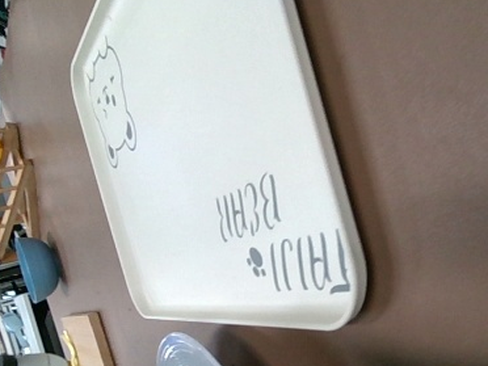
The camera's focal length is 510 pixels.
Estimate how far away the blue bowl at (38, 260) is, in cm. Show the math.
Real span ≈ 11.5 cm
Edges: (30, 237), (49, 293)
Span in the image = √((49 - 30)² + (293 - 237)²) = 59 px
Depth = focal length · real span / span in the image = 510 · 11.5 / 59 = 99.4 cm
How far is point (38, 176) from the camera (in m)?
0.943
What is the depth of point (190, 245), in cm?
39.5
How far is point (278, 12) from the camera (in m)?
0.222
